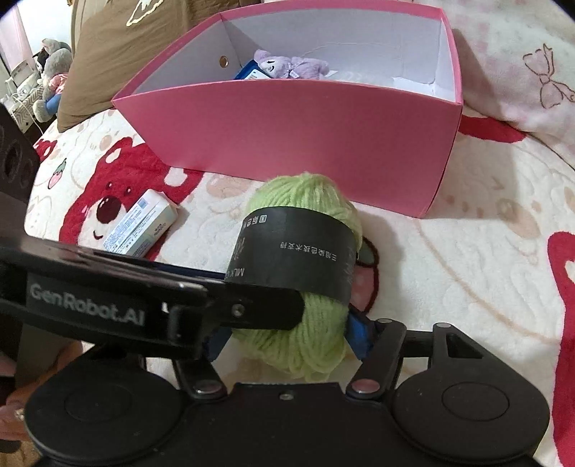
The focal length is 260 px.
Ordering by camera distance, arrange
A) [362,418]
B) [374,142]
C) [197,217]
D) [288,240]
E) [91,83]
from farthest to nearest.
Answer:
[91,83] > [197,217] > [374,142] > [288,240] > [362,418]

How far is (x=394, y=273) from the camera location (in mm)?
171

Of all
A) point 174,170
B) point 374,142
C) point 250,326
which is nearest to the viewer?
point 250,326

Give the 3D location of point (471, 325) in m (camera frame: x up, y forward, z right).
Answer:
(-0.050, 0.139, 0.122)

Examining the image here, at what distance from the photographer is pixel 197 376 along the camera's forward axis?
0.06 m

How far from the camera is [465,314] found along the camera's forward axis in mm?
144

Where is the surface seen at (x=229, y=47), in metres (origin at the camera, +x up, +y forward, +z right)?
(0.288, 0.296, -0.080)

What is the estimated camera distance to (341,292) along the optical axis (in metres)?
0.12

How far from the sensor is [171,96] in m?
0.16

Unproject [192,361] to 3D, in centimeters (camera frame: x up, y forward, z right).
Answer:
(-3.5, 7.5, -2.9)

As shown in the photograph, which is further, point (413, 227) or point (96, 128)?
point (96, 128)

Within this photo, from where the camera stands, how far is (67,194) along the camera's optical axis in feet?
1.09

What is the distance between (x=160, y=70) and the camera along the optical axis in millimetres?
223

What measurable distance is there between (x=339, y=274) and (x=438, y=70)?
0.896 ft

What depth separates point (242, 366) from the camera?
0.17 m

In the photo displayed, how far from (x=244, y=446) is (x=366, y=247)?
6.47 inches

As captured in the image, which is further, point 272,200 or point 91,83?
point 91,83

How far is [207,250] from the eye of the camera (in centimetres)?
21.8

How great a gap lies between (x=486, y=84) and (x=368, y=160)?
8.26 inches

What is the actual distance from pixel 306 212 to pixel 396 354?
7.4cm

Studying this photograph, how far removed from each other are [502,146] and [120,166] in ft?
1.54

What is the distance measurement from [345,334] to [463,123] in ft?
0.83

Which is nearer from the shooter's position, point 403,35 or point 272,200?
point 272,200
